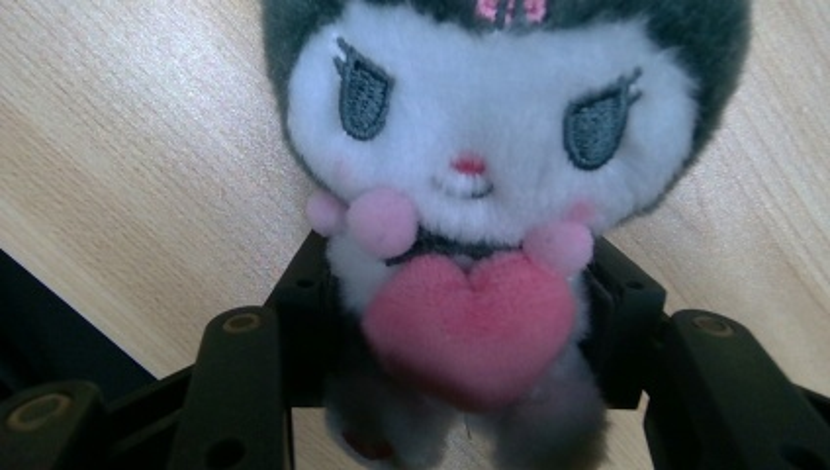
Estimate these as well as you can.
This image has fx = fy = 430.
Q1. How wide is the pink heart seen at (468, 331), for grasping purposes? I need it in metres. A rough figure will do.
A1. 0.03

Q2. what is distance between the pink heart seen at (468, 331) and the plush toy seen at (500, 122)
I need it in metres. A rough figure will do.
A2. 0.03

Q3. Say the depth of the plush toy seen at (500, 122). I need it in metres. A rough figure will do.
A3. 0.06

